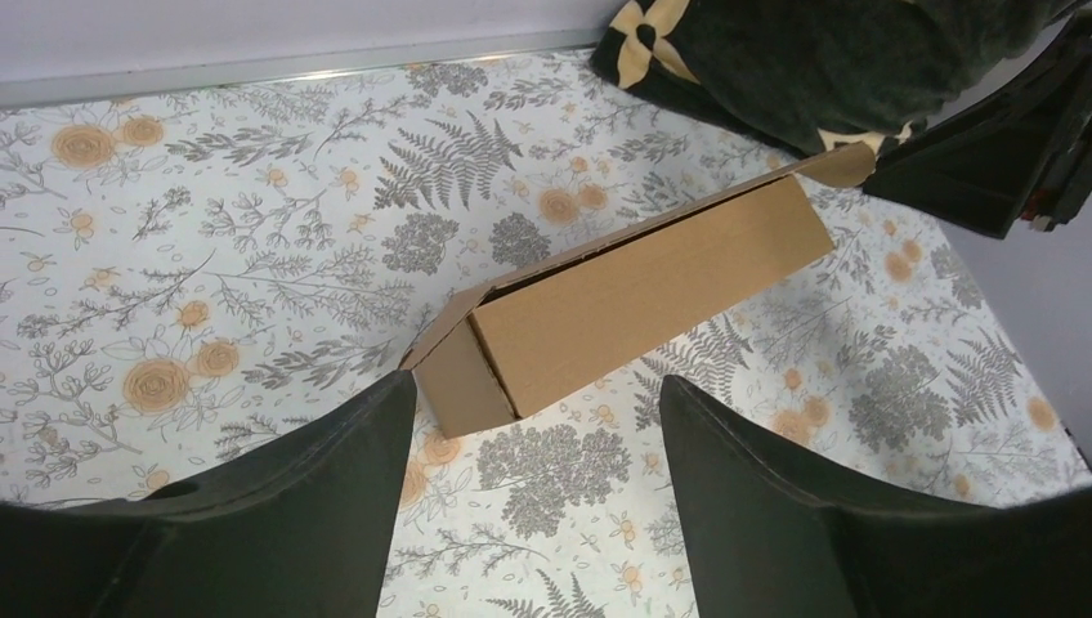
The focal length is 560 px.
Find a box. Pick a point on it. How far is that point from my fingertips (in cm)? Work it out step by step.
Where the fingertips would meet: pixel (540, 384), depth ≈ 14.9 cm
Box: pixel (532, 334), depth ≈ 28.1 cm
Ahead = object depth − fingertip depth = 28.1 − 14.9 = 13.2 cm
Right of the fingertips ≈ -0.6 cm
Down from the fingertips ≈ -0.9 cm
Distance = √(ahead² + right² + down²) = √(13.2² + (-0.6)² + (-0.9)²) = 13.2 cm
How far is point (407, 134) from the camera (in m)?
0.52
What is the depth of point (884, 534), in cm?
5.2
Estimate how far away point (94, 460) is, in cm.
36.2
